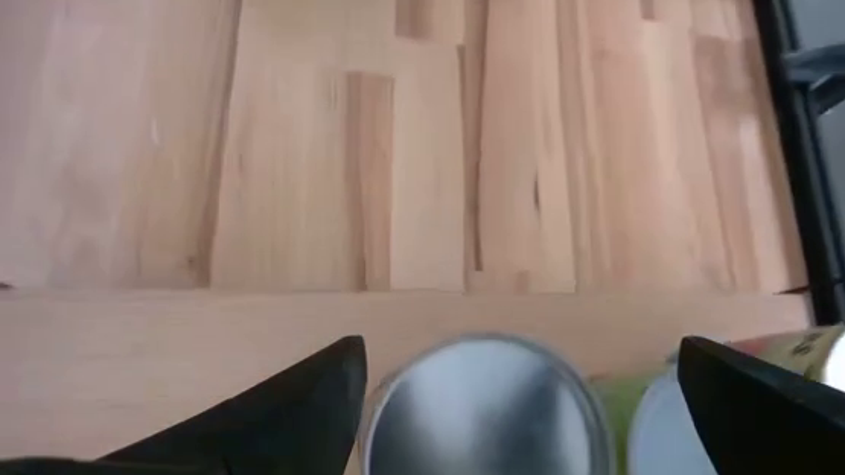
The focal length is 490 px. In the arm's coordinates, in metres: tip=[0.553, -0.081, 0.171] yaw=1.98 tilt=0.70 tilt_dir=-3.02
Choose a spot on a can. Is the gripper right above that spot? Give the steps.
Can: at (484, 442)
Where the gripper would land: (497, 368)
Gap right in the image: about -0.003 m
Gap up in the image: about -0.019 m
Image right, in the arm's axes = (cos(yaw), sin(yaw)) = (cos(1.98), sin(1.98)) = (-0.398, 0.917)
Image up, in the arm's axes = (-sin(yaw), cos(yaw)) = (-0.917, -0.398)
Move = gap right * image right + gap up * image up = -0.003 * (-0.398, 0.917) + (-0.019) * (-0.917, -0.398) = (0.019, 0.005) m
Goal = tip + move = (0.553, -0.081) + (0.019, 0.005) = (0.572, -0.076) m
Distance to move = sqrt(0.019^2 + 0.005^2) = 0.01965 m
Lined up (within 0.02 m)? 0.01965 < 0.02, so yes
